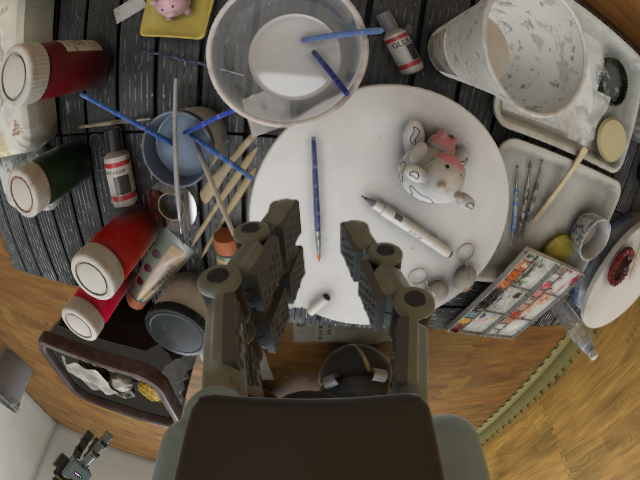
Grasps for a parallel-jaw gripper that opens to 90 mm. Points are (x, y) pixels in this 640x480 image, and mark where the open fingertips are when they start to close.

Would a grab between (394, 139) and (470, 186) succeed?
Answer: Yes

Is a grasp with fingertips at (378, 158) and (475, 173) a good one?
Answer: Yes

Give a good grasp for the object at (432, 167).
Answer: [[387, 176], [470, 163]]

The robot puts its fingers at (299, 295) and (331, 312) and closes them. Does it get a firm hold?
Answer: Yes

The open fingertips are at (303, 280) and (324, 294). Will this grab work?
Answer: No

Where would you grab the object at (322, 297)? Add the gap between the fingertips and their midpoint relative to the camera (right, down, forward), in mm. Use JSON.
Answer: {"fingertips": [[307, 295], [328, 308]], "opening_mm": 33, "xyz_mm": [-2, 75, 358]}

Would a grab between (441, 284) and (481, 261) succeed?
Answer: No

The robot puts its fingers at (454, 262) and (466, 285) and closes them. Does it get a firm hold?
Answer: Yes

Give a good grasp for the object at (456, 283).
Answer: [[458, 294], [468, 251]]

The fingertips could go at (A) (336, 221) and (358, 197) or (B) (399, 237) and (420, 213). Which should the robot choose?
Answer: B

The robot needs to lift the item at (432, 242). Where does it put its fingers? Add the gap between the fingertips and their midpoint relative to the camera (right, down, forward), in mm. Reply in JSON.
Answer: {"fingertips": [[399, 237], [419, 213]], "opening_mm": 34, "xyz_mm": [94, -15, 304]}

